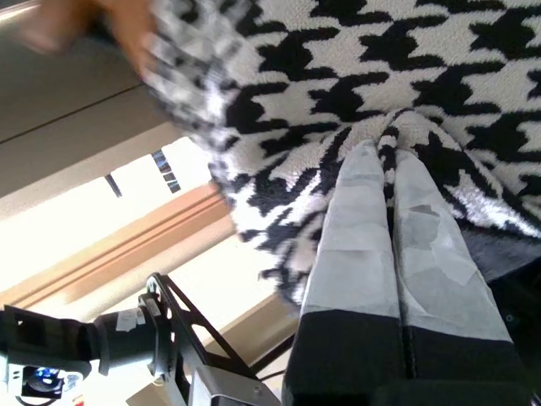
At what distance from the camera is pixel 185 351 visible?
2.003ft

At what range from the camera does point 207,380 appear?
0.525 metres

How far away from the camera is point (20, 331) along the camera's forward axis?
2.041 ft

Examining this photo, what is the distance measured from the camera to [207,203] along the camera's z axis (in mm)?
1507

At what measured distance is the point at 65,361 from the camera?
63.8 cm

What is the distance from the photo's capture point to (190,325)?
63.7 centimetres

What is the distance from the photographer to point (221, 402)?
504 mm

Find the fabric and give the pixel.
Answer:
(452, 34)
